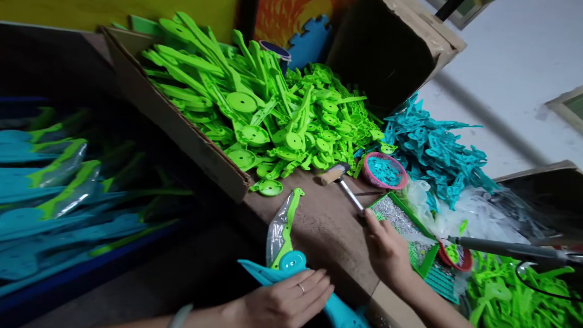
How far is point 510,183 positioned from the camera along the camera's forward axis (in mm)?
475

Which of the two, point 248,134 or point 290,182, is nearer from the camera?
point 248,134

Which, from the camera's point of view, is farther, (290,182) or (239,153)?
(290,182)

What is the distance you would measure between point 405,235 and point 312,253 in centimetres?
26.9

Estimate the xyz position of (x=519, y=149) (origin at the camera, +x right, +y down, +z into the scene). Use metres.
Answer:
(2.214, -0.220, 1.044)

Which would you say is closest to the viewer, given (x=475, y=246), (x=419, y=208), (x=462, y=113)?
(x=475, y=246)

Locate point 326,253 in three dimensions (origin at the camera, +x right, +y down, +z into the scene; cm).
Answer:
(6.7, 23.6, 31.3)

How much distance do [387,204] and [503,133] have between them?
6.316 ft

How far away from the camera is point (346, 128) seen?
424 mm

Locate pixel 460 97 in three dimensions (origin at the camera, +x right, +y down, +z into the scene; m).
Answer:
(1.454, -0.805, 1.132)

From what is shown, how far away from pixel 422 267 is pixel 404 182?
29.9cm

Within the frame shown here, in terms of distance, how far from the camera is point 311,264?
0.978 feet

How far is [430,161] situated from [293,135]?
20.84 inches

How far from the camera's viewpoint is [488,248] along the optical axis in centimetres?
22.0

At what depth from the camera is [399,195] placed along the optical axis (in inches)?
17.22

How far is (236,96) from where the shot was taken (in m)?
0.343

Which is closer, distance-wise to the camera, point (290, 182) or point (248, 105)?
point (248, 105)

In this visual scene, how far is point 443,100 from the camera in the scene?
1283mm

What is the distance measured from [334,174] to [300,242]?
211 mm

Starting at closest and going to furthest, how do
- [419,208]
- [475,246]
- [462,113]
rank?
[475,246] < [419,208] < [462,113]

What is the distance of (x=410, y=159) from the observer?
21.90 inches

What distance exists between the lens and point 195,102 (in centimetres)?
33.4

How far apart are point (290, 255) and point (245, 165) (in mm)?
231
